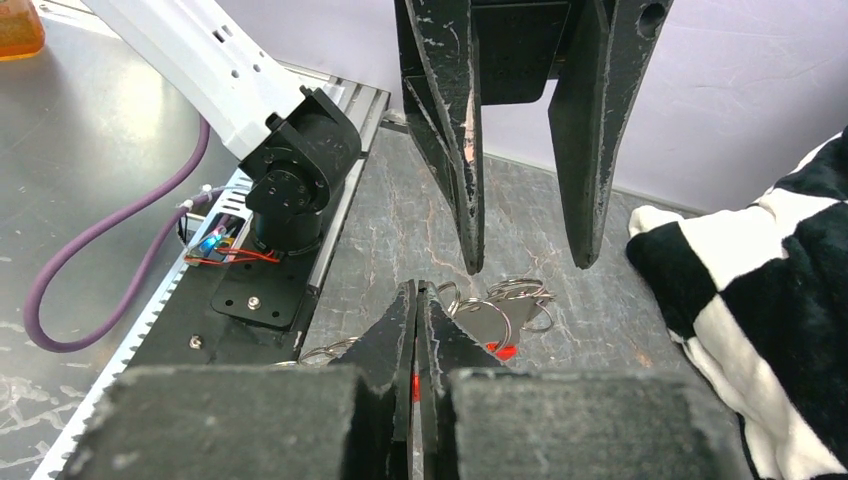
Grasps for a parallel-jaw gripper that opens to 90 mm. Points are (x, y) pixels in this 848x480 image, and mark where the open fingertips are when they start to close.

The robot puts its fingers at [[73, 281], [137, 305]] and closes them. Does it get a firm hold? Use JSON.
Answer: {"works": false, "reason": "off_balance"}

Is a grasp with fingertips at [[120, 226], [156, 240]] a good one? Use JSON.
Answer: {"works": true}

